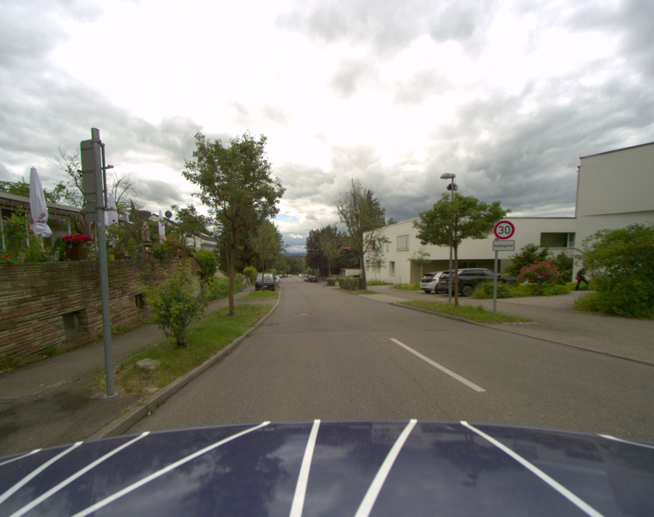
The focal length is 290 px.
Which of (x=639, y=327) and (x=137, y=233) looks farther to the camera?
(x=137, y=233)

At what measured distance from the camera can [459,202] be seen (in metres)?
10.0

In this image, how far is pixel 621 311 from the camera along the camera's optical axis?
356 inches

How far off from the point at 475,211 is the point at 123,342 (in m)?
11.4

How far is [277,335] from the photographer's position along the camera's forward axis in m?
7.81

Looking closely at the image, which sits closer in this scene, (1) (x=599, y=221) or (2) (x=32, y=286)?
(2) (x=32, y=286)

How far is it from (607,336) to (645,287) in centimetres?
323

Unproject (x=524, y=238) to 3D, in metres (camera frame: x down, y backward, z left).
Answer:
(-2.18, -33.14, -22.17)

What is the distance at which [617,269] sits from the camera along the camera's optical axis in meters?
9.27

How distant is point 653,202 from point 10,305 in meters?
29.1

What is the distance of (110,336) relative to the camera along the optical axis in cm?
727

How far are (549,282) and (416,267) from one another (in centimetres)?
1884

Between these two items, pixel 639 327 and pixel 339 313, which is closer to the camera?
pixel 639 327

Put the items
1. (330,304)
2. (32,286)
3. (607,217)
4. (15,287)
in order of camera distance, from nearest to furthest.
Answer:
(15,287)
(32,286)
(330,304)
(607,217)

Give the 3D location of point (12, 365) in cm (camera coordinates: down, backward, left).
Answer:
(185, -464, 547)

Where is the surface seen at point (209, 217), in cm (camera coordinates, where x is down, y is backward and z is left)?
(-139, -985, 410)

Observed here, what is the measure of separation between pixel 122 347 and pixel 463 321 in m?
9.67

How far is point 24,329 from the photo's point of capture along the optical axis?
4.94 meters

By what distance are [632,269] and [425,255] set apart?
18.0 m

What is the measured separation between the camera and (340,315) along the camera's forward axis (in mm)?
11024

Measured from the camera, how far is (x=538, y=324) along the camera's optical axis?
8.77 meters

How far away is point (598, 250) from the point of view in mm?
10036

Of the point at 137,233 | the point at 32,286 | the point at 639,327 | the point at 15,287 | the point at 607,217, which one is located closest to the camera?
the point at 15,287
